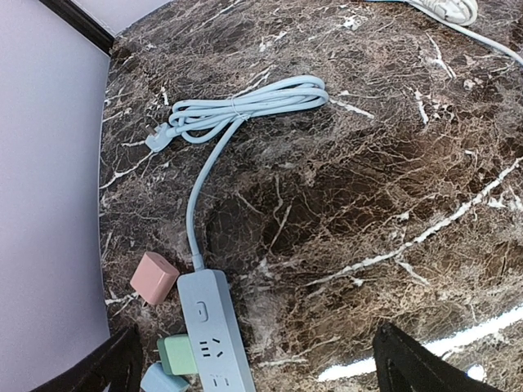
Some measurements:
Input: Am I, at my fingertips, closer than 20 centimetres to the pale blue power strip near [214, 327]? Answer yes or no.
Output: yes
